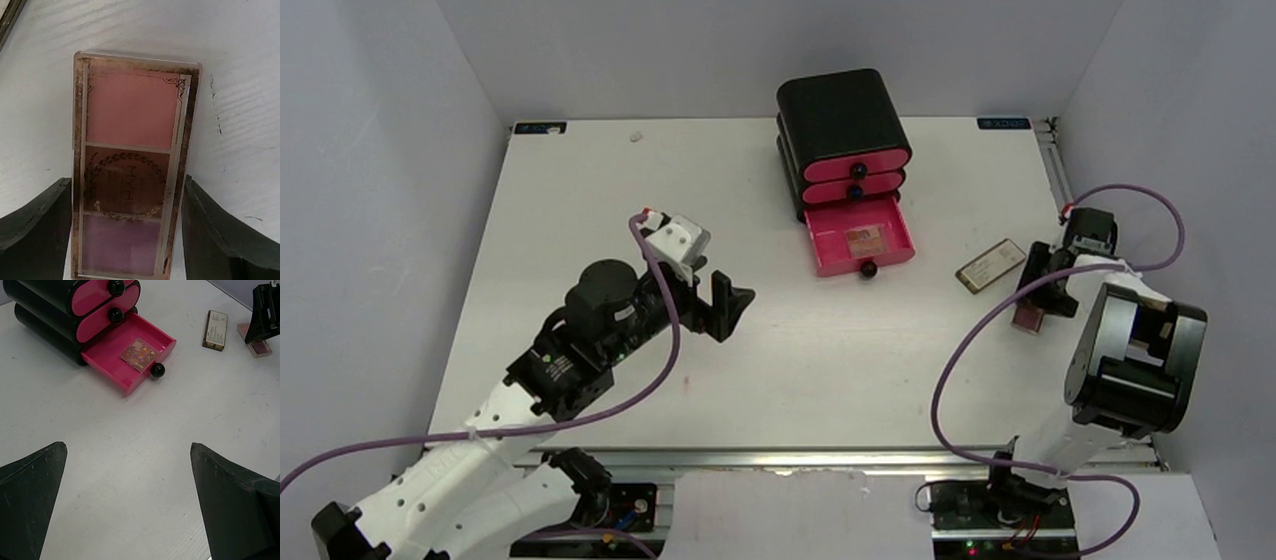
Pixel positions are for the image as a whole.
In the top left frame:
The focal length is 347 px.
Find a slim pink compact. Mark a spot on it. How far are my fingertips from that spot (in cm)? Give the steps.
Where the fingertips would meet: at (127, 187), depth ≈ 14.9 cm
Slim pink compact: at (131, 113), depth ≈ 13.4 cm
Forward = object depth − fingertip depth = 13.4 − 14.9 = -1.5 cm
Right of the fingertips ≈ 0.2 cm
Down from the fingertips ≈ -3.0 cm
Distance = √(forward² + right² + down²) = √((-1.5)² + 0.2² + (-3.0)²) = 3.4 cm
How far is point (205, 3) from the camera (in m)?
0.129
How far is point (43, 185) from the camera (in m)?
0.160
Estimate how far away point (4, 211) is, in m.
0.166
